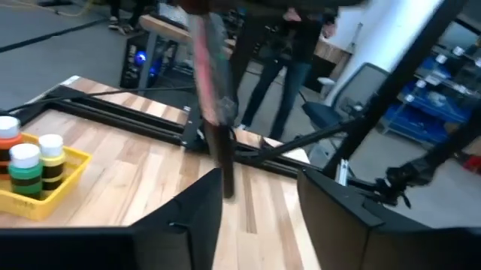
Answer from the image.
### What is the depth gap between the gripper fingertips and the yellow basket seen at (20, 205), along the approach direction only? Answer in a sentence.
I'd say 174 mm.

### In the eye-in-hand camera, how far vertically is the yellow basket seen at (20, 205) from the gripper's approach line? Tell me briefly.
Around 141 mm down, I think.

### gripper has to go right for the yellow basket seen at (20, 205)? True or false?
False.

